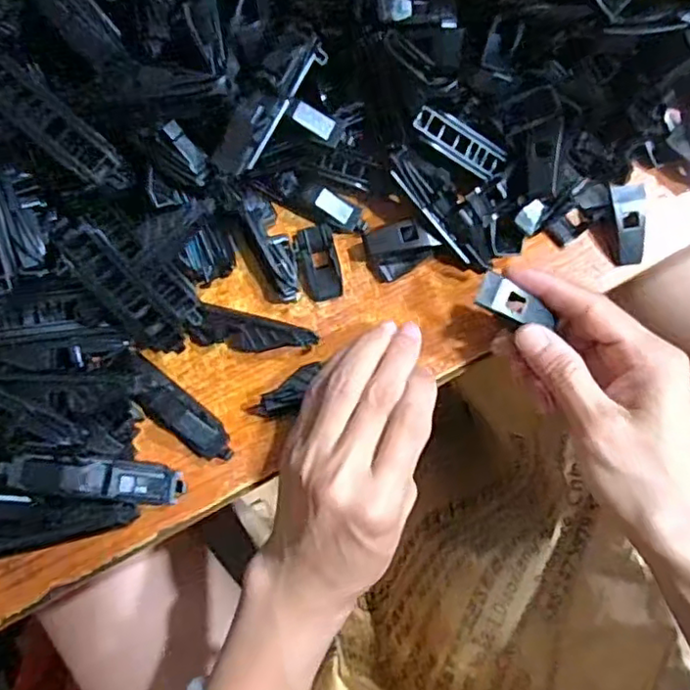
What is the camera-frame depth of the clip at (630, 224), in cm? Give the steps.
Edges: (627, 183), (630, 265)
Physical size across the view ≈ 4.3 cm
Size in pixels = √((630 − 627)² + (265 − 183)²) = 82 px
Focal length ≈ 610 px
Depth = focal length × physical size ÷ size in pixels = 610 × 4.3 ÷ 82 = 32.0 cm
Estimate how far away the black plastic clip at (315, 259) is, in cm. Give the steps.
Edges: (311, 226), (326, 301)
Physical size across the view ≈ 4.1 cm
Size in pixels = √((326 − 311)² + (301 − 226)²) = 76 px
Depth = focal length × physical size ÷ size in pixels = 610 × 4.1 ÷ 76 = 32.9 cm
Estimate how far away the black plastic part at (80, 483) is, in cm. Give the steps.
Edges: (0, 469), (184, 488)
Physical size across the view ≈ 8.7 cm
Size in pixels = √((184 − 0)² + (488 − 469)²) = 185 px
Depth = focal length × physical size ÷ size in pixels = 610 × 8.7 ÷ 185 = 28.7 cm
